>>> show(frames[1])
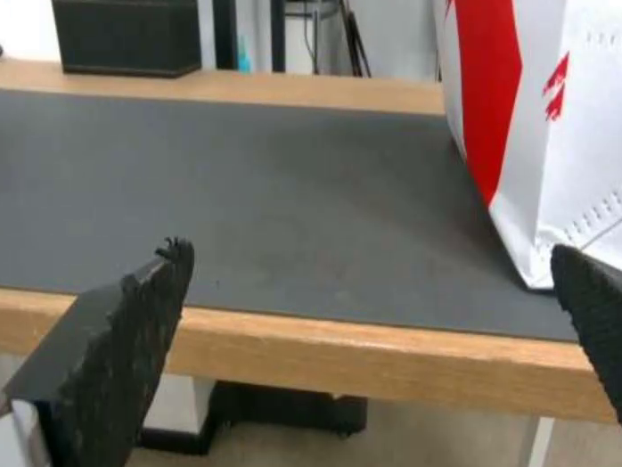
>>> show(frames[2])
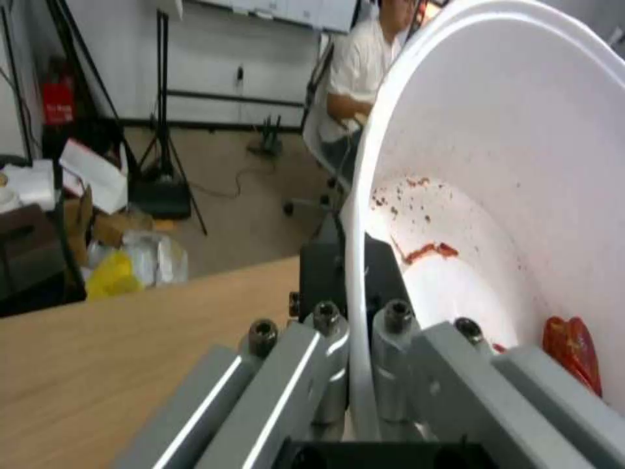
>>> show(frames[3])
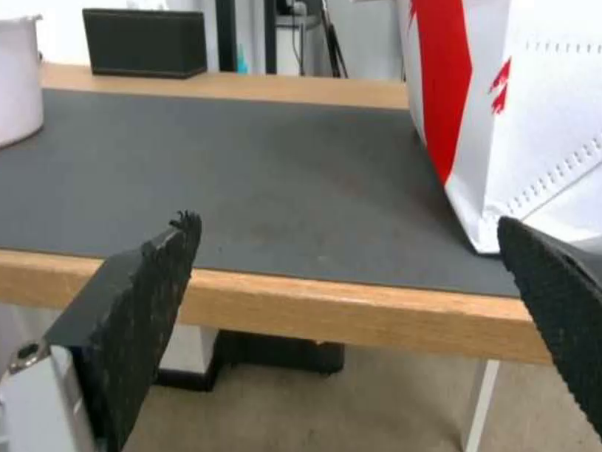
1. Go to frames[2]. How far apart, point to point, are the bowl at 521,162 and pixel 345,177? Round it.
1.71 meters.
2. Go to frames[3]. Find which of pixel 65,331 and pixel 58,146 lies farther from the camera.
Pixel 58,146.
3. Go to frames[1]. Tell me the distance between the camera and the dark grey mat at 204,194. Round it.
0.35 meters.
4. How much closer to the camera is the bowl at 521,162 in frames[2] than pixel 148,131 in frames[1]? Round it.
0.27 meters.
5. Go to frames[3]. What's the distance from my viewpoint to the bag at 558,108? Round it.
0.20 meters.
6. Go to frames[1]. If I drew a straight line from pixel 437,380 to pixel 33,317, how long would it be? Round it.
0.22 meters.
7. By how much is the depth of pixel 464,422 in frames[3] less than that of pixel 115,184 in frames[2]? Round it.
0.53 meters.
